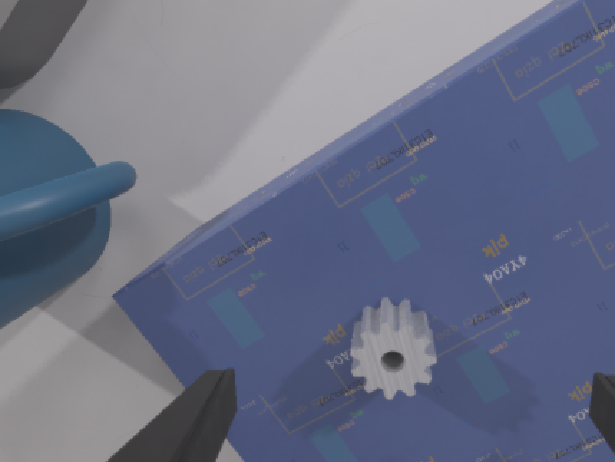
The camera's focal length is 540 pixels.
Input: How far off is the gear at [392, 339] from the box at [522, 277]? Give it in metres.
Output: 0.039 m
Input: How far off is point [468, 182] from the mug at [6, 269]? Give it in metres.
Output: 0.135 m
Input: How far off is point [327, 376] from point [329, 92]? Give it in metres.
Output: 0.104 m
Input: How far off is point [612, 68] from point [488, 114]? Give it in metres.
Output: 0.030 m
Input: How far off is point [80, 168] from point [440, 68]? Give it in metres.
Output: 0.138 m
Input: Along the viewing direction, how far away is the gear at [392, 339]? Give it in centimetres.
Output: 13.0 cm
